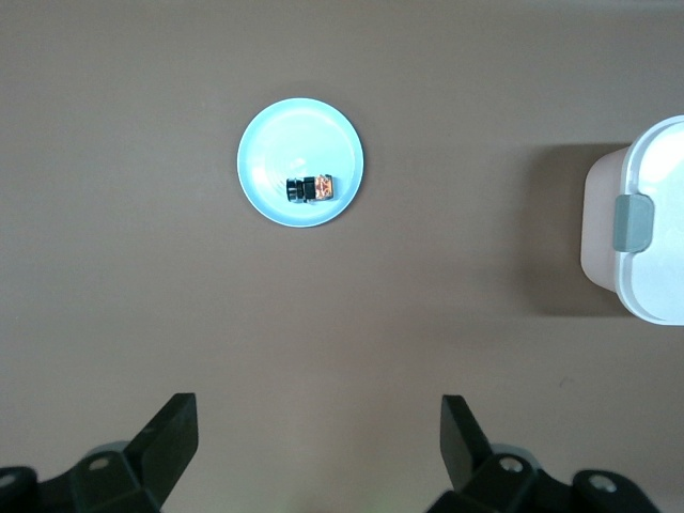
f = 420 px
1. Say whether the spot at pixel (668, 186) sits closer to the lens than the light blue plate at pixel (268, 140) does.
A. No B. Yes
B
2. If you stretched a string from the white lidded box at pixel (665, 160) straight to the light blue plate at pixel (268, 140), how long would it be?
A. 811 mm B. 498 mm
B
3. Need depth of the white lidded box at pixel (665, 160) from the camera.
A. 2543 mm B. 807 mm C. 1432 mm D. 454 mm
D
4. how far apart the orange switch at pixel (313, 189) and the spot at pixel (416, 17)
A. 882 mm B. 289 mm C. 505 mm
B
